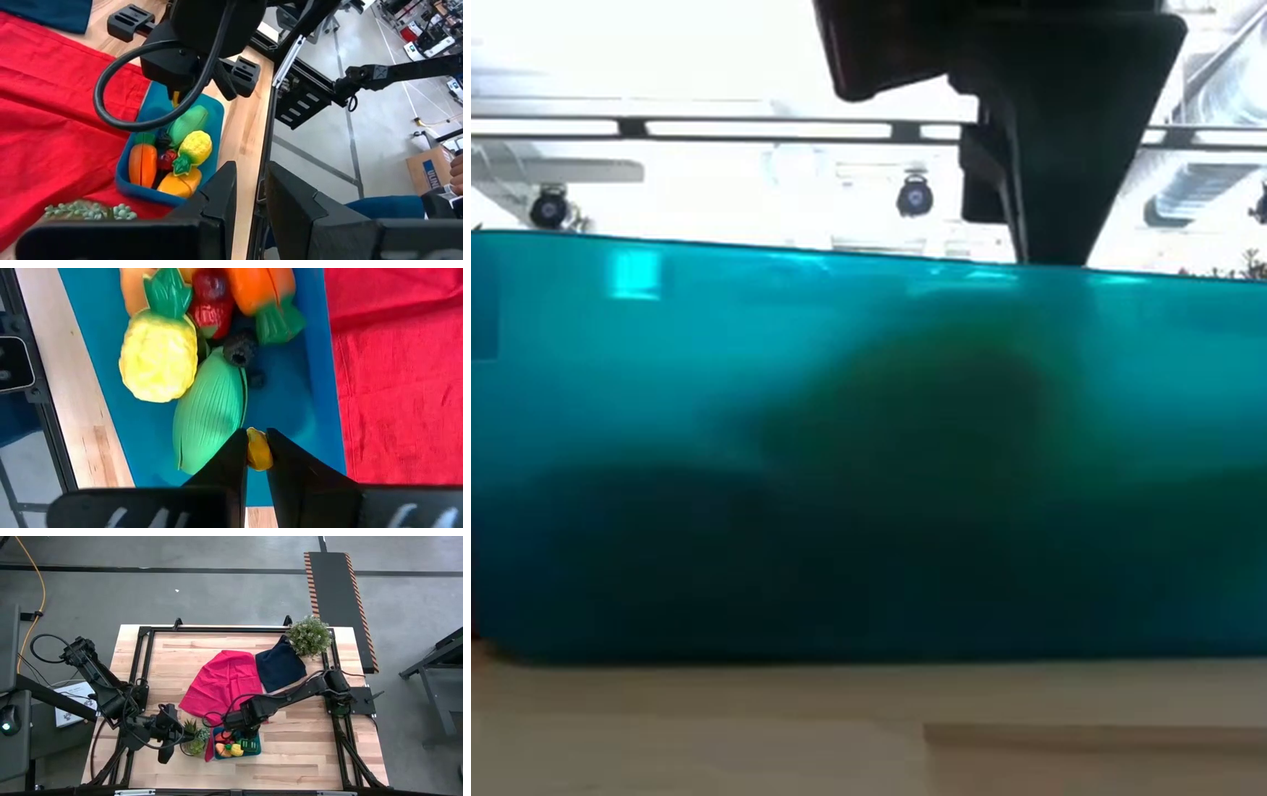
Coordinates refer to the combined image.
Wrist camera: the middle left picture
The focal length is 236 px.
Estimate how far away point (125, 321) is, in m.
0.152
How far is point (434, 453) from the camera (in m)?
0.174
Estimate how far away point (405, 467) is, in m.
0.181
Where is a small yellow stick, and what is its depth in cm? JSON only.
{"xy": [258, 447], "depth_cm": 8.9}
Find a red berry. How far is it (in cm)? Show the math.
Pixel: (210, 308)
Edges: (193, 319), (231, 319)
Apparent span = 231 - 193 = 38 px
Physical span ~ 2.4 cm
Depth = focal length * physical span / apparent span = 236 * 2.4 / 38 = 14.9 cm
